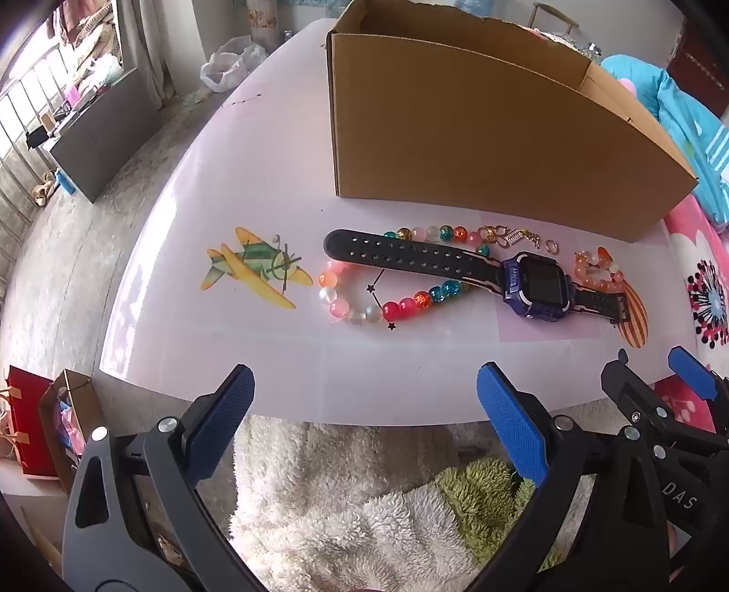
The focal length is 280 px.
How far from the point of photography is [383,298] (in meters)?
0.158

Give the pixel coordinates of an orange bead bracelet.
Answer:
(599, 274)

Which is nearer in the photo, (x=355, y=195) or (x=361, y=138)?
(x=361, y=138)

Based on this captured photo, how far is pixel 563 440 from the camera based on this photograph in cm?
5.4

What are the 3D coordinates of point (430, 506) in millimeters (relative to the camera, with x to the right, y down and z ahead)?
(43, 145, 143)

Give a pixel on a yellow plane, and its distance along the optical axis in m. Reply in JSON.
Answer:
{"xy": [255, 267], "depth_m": 0.160}

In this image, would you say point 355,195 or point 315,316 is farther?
point 355,195

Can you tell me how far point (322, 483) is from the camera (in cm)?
15.3

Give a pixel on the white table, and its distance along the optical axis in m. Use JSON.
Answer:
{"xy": [255, 191], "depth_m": 0.185}

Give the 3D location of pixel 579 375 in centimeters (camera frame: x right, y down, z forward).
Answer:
(14.3, 5.8, 14.1)

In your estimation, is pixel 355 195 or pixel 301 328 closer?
pixel 301 328

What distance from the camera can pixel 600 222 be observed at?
0.183 meters

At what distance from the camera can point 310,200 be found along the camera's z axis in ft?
0.600

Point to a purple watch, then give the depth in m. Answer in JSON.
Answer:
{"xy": [531, 284], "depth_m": 0.149}

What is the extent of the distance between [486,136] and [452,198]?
57mm

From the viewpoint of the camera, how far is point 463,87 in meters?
0.104

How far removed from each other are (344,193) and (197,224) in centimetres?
10.8

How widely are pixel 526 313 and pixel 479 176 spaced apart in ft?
0.303

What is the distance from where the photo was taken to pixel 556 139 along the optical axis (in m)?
0.120

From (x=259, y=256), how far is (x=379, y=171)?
92 millimetres

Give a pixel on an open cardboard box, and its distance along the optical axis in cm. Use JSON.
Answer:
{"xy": [473, 141], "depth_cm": 13.6}

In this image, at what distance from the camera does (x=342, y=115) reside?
4.82 inches
